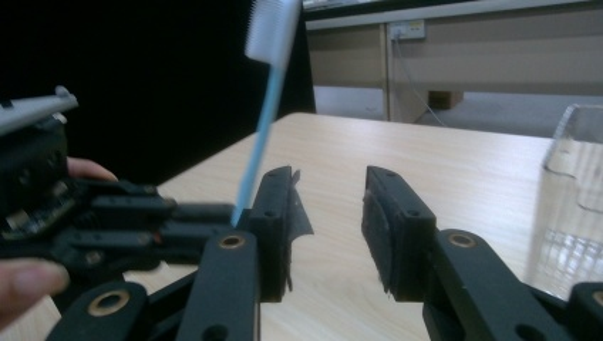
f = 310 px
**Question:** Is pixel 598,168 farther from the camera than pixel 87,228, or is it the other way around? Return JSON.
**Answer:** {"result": "pixel 598,168"}

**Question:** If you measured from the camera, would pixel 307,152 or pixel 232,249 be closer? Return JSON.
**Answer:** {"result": "pixel 232,249"}

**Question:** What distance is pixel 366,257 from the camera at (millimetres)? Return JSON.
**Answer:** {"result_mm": 287}

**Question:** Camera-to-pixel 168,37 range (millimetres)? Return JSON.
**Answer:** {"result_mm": 1076}

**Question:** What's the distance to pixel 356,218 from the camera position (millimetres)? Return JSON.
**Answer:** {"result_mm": 338}

